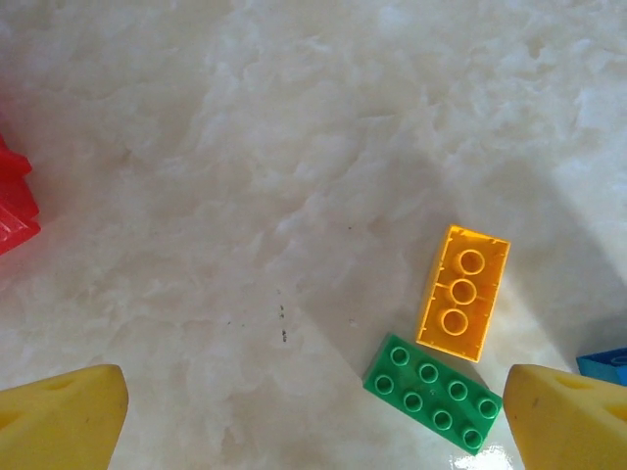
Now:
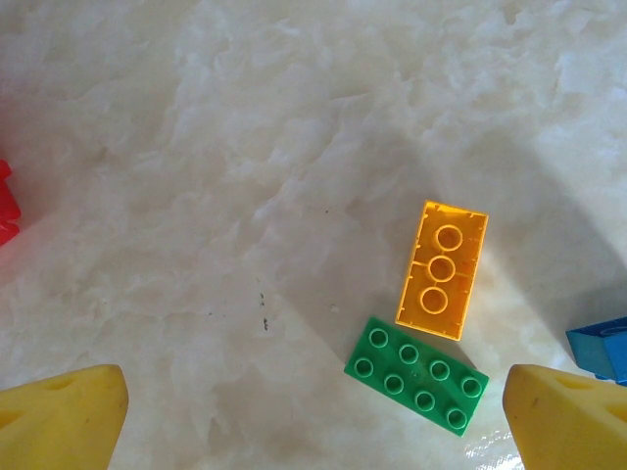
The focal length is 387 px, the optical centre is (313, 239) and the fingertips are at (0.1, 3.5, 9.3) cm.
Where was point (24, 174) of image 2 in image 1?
[45, 172]
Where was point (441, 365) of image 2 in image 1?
[459, 386]
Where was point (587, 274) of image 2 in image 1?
[598, 303]
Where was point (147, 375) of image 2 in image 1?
[161, 381]
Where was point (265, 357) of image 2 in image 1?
[282, 369]
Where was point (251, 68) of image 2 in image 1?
[280, 81]
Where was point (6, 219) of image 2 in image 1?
[28, 217]
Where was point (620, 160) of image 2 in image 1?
out of view
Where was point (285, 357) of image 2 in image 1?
[303, 370]
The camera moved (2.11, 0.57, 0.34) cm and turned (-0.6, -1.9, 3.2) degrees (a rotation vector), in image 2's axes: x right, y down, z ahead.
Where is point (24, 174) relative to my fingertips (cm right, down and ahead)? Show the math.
Match in image 1: (45, 172)
Lens distortion: small
Without the rotation = (45, 172) rotated by (0.6, 1.9, -3.2) degrees = (60, 184)
Disparity in x = 60 - 24 = 36 px
Pixels from centre = 60 - 313 = -253 px
Depth = (focal length * move right - pixels from centre * move ahead) / disparity = (387 * 2.11 - (-253) * 0.34) / 36 = (816.57 - (-86.02)) / 36 = 902.59 / 36 = 25.1 cm
Right of the camera: about -19.0 cm
Down from the camera: about -4.2 cm
Offset = (right, down, depth) - fingertips = (-19.0, -4.2, 25.1) - (0.1, 3.5, 9.3) = (-19.1, -7.7, 15.8) cm
Would the fingertips close on that exact spot? no
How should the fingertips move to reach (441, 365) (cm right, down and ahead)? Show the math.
Match in image 1: (459, 386)
Lens distortion: small
Without the rotation = (459, 386) rotated by (0.6, 1.9, -3.2) degrees = (481, 375)
Disparity in x = 481 - 441 = 40 px
Pixels from centre = 481 - 313 = 168 px
Depth = (focal length * move right - pixels from centre * move ahead) / disparity = (387 * 2.11 - 168 * 0.34) / 40 = (816.57 - 57.12) / 40 = 759.45 / 40 = 19.0 cm
Right of the camera = (x - centre x) * depth / focal length = (441 - 313) * 19.0 / 387 = 6.3 cm
Down from the camera = (y - centre y) * depth / focal length = (365 - 239) * 19.0 / 387 = 6.2 cm
Offset = (right, down, depth) - fingertips = (6.3, 6.2, 19.0) - (0.1, 3.5, 9.3) = (6.2, 2.7, 9.7) cm
Would the fingertips close on that exact spot? no
